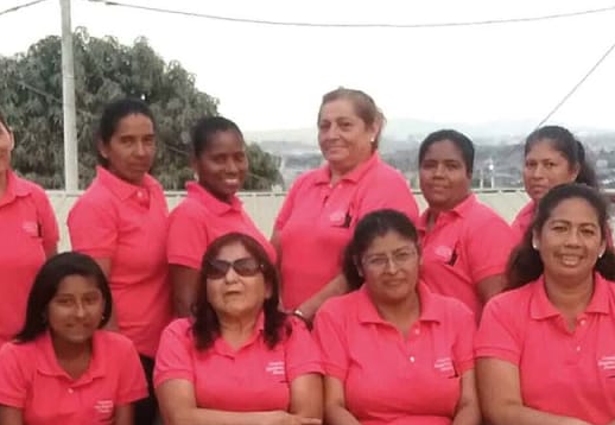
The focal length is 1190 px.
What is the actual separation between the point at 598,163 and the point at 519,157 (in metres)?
0.46

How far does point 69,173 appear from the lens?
56.9 ft

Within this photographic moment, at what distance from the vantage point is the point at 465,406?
3162 mm

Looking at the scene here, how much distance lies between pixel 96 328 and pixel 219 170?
0.80 m

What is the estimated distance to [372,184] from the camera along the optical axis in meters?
3.76

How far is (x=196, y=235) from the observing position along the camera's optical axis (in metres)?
3.67

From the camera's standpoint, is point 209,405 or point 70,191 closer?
point 209,405

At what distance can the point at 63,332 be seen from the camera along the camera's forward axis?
311 centimetres

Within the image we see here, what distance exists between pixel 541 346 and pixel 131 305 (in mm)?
1292

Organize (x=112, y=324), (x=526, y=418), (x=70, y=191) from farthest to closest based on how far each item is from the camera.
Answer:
1. (x=70, y=191)
2. (x=112, y=324)
3. (x=526, y=418)

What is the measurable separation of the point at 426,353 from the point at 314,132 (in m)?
1.02

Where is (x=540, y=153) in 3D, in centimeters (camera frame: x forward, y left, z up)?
(391, -77, 19)

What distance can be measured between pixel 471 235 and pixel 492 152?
20.0 feet

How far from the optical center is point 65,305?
10.1ft

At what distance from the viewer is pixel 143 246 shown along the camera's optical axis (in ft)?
12.1

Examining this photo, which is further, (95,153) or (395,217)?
(95,153)

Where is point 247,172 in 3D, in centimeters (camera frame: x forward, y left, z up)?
(387, 19, 13)

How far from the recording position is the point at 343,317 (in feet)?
10.6

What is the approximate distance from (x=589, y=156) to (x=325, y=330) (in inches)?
51.2

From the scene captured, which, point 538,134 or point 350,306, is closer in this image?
point 350,306

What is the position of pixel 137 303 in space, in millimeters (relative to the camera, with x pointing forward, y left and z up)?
(3671, 528, -282)

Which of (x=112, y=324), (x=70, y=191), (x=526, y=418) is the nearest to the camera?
(x=526, y=418)

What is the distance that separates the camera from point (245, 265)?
3.11 meters
